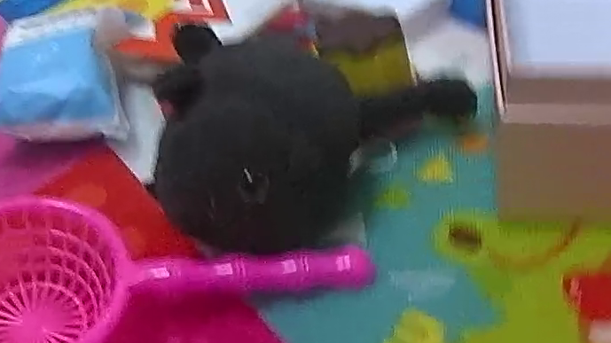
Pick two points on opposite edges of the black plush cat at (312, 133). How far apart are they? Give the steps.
Actual span ≈ 7.0 cm
Opposite edges: (308, 249), (316, 52)
Span in the image = √((316 - 308)² + (249 - 52)²) = 197 px
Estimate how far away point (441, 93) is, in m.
0.264
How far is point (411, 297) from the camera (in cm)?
22.5
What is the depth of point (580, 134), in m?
0.204
